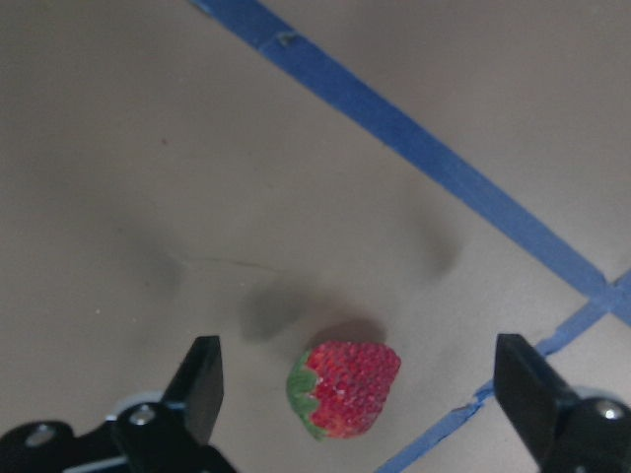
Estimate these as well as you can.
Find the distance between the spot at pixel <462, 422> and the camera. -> About 0.187 metres
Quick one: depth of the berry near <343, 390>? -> About 0.143 metres
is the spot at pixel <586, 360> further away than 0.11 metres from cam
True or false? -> True
